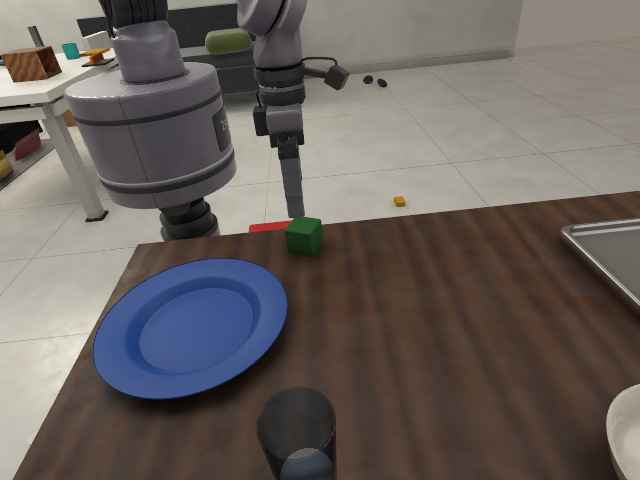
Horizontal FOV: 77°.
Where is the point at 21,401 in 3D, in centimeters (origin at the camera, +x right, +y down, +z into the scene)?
(-100.7, 54.5, 135.4)

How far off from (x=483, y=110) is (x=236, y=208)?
92.13 inches

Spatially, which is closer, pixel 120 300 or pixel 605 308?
pixel 605 308

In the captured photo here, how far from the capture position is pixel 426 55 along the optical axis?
4.860 metres

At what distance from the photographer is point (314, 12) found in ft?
14.834

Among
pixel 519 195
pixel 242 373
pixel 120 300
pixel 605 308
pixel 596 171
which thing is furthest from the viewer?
pixel 596 171

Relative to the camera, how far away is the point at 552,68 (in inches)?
171.15

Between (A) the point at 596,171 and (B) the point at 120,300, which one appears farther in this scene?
(A) the point at 596,171

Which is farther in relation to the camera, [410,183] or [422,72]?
[422,72]

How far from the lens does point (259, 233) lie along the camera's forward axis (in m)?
0.760

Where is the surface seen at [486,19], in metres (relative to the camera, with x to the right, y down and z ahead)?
(1.944, -2.574, 4.685)

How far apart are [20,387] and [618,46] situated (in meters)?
6.587

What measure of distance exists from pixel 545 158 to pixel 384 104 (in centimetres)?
165.5

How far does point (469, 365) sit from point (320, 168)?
2.318 meters

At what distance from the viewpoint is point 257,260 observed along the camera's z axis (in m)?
0.690

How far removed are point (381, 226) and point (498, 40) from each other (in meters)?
5.134

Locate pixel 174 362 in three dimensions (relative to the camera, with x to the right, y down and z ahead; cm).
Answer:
(-18.7, 15.7, 51.5)

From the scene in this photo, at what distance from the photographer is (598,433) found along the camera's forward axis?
0.403m

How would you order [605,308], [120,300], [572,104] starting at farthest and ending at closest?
[572,104] > [120,300] > [605,308]

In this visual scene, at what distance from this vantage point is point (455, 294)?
58.2cm

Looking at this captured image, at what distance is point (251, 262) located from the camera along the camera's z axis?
64.4cm

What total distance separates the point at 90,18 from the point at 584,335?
4.904 metres

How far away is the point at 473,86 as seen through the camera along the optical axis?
158.41 inches
